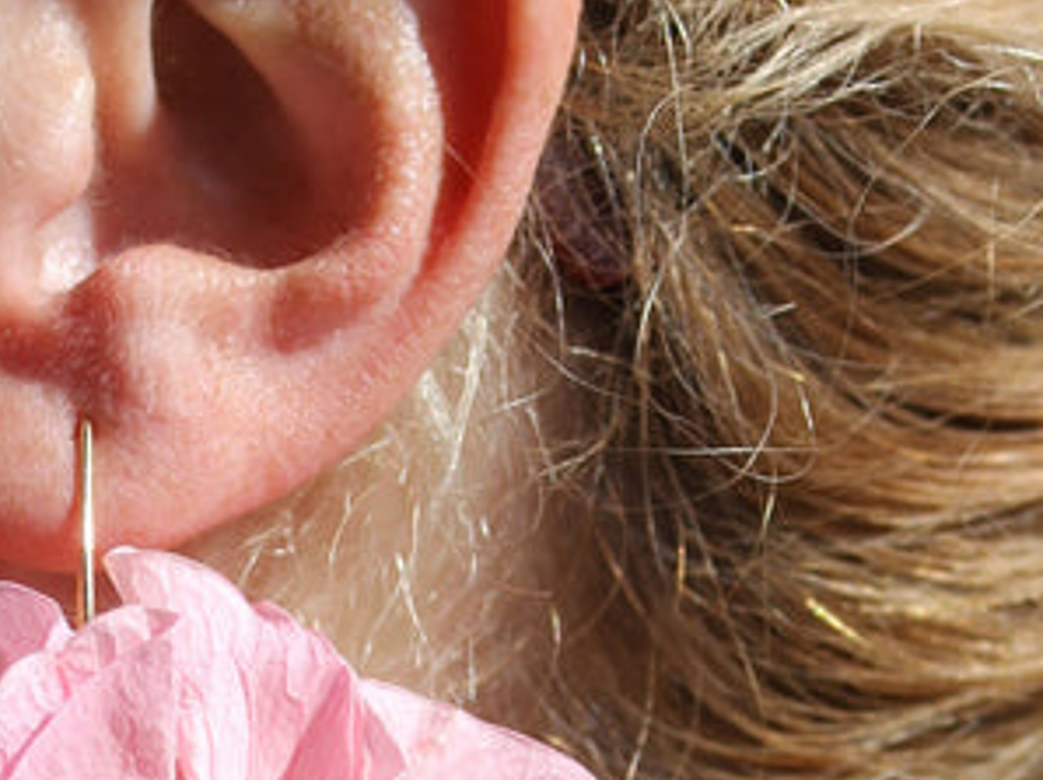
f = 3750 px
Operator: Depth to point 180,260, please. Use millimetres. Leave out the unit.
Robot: 256
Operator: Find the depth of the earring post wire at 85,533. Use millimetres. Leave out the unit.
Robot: 254
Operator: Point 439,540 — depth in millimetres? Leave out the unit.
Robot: 284
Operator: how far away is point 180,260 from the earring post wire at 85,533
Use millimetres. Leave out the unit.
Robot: 20
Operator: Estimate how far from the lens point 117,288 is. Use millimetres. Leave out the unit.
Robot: 255
